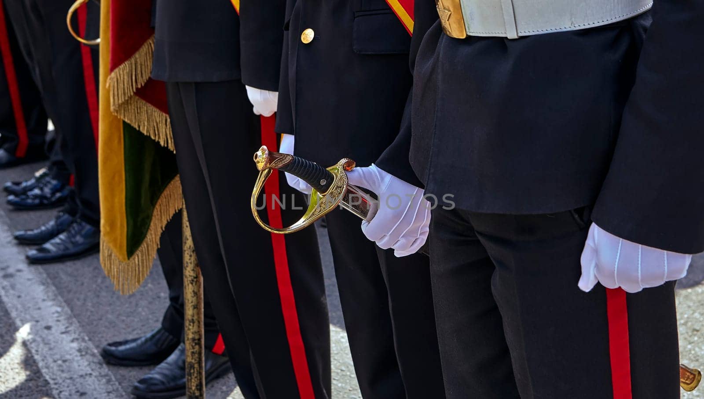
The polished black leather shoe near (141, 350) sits 2.86 m from the camera.
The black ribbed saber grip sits 1.62 m from the camera.
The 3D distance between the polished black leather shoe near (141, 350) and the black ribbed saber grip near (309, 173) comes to 1.38 m.
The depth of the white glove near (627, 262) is 1.40 m.
